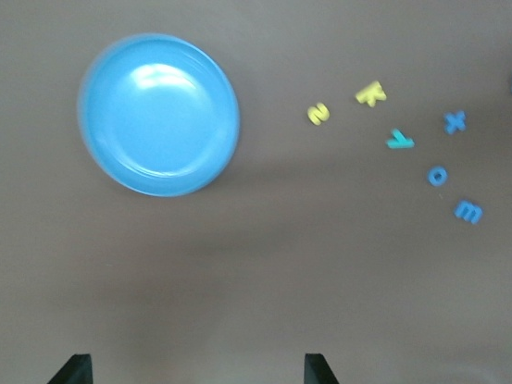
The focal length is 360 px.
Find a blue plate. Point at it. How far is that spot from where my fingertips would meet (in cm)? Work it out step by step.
Where the fingertips would meet: pixel (199, 361), depth ~ 16.4 cm
Blue plate: pixel (158, 116), depth ~ 46.7 cm
Forward = object depth - fingertip depth = 46.7 - 16.4 = 30.3 cm
Right of the fingertips ~ -7.2 cm
Down from the fingertips ~ -20.6 cm
Distance = sqrt(forward**2 + right**2 + down**2) = sqrt(30.3**2 + (-7.2)**2 + (-20.6)**2) = 37.3 cm
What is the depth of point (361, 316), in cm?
58.7
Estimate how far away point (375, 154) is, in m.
0.498
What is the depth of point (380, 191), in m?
0.517
